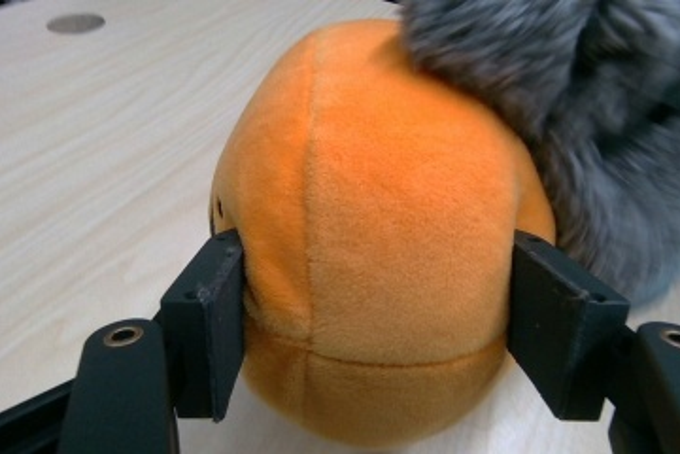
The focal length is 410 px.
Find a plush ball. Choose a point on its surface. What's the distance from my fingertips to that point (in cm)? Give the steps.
Where the fingertips would meet: at (371, 254), depth ≈ 11.4 cm
Plush ball: at (380, 256), depth ≈ 7.7 cm
Forward = object depth - fingertip depth = 7.7 - 11.4 = -3.7 cm
Right of the fingertips ≈ -0.1 cm
Down from the fingertips ≈ -0.2 cm
Total distance = sqrt(forward^2 + right^2 + down^2) = sqrt((-3.7)^2 + (-0.1)^2 + (-0.2)^2) = 3.7 cm
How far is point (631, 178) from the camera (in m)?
0.11
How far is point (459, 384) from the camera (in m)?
0.08
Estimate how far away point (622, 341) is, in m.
0.07
